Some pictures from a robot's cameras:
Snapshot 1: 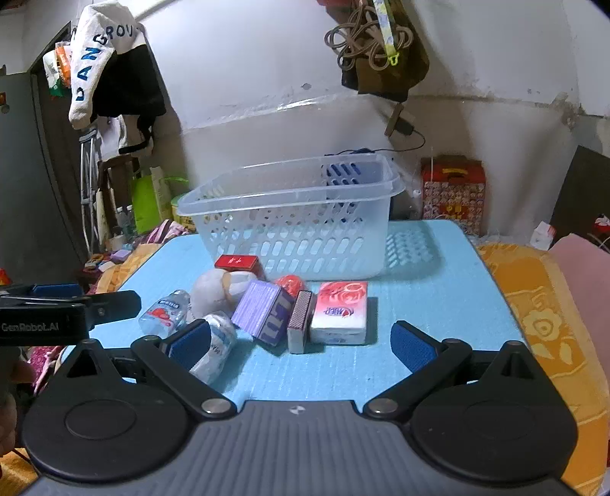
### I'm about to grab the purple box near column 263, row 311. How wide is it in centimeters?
roughly 5.1 centimetres

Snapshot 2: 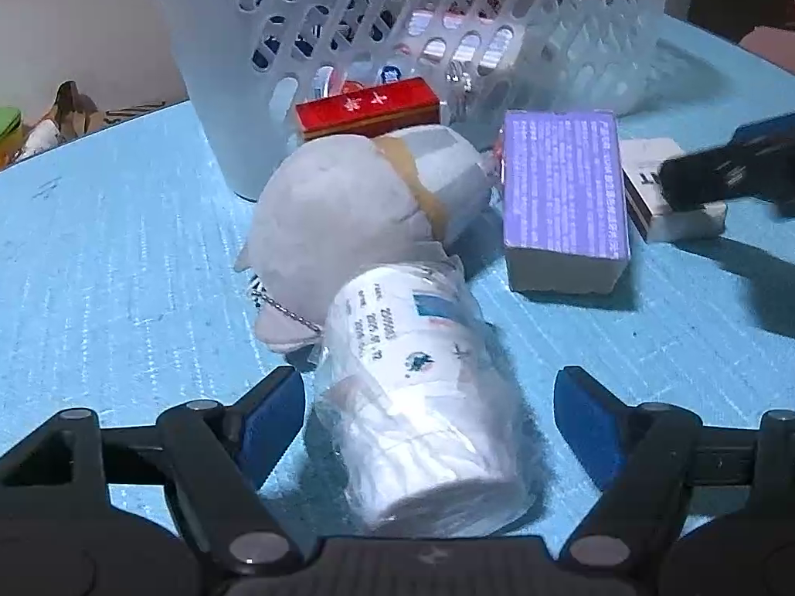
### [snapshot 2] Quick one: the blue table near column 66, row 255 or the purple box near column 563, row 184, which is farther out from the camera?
My answer is the blue table.

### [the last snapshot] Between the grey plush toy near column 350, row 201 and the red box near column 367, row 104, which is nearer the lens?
The grey plush toy.

